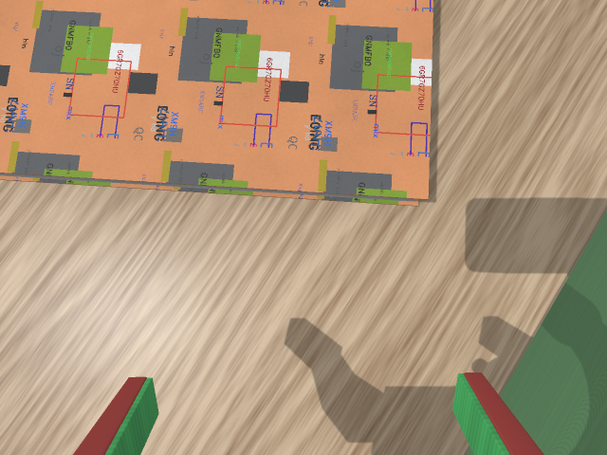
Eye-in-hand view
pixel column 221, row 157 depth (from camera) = 5.2 inches
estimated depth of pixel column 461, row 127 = 5.8 inches
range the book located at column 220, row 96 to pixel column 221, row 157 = 0.9 inches
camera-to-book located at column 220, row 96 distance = 5.4 inches
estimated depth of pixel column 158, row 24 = 5.5 inches
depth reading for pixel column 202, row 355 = 5.4 inches
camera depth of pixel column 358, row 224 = 5.6 inches
